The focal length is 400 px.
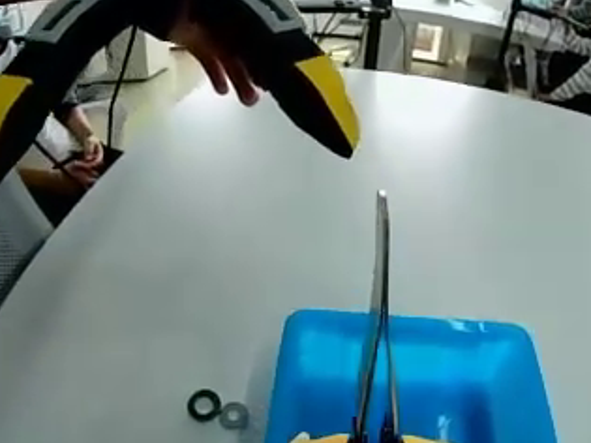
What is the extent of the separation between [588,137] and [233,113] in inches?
22.25

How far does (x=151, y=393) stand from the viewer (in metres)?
0.20

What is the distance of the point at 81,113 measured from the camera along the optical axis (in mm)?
913

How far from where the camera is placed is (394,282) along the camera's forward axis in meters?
0.27

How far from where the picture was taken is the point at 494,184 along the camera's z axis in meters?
0.38

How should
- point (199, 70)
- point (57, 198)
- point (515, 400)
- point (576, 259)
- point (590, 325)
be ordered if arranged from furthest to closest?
point (199, 70) → point (57, 198) → point (576, 259) → point (590, 325) → point (515, 400)

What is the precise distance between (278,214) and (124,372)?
0.18 meters

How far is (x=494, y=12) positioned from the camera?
7.858ft

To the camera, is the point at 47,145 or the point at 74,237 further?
the point at 47,145

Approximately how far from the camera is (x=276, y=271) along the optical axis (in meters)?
0.28

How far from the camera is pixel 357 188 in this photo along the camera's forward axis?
1.200ft

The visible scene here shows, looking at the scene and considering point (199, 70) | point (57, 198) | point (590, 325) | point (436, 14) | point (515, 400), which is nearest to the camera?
point (515, 400)

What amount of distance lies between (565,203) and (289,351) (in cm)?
35.4

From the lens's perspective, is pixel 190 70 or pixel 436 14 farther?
pixel 190 70

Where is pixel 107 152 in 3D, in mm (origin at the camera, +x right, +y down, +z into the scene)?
(-448, -166, 855)

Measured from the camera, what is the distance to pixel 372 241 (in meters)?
0.31

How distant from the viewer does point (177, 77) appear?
3.10 metres

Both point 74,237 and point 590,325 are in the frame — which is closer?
point 590,325

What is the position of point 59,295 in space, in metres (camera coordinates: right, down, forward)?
(-0.185, 0.050, 0.263)

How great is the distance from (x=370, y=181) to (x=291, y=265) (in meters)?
0.14

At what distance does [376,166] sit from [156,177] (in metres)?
0.23

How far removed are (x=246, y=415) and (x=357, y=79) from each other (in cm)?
58.5

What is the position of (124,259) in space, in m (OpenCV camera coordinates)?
(-0.137, 0.027, 0.294)
